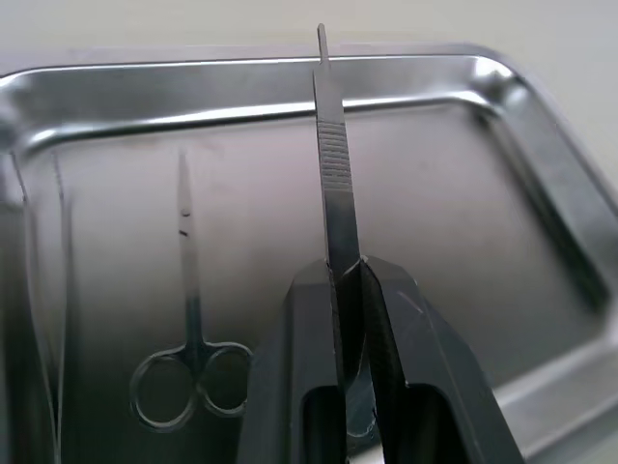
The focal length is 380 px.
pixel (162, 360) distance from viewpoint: 5 inches
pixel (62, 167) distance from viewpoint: 6 inches
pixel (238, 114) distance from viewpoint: 8 inches
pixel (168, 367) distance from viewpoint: 5 inches
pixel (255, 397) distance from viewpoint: 2 inches
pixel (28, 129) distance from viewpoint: 6 inches
